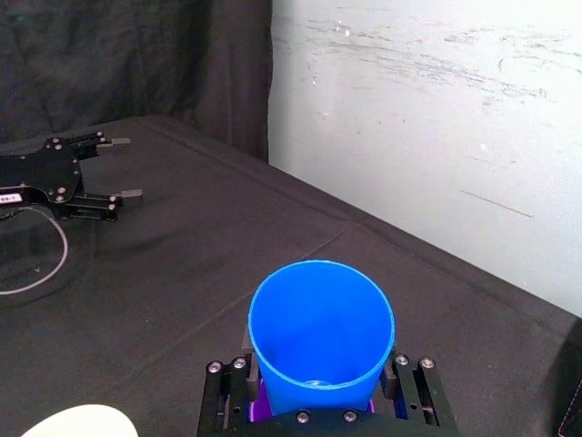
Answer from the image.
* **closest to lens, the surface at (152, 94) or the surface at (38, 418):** the surface at (38, 418)
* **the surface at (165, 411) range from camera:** 26.1 centimeters
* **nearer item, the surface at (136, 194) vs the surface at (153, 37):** the surface at (136, 194)
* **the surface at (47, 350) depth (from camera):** 29.9 centimeters
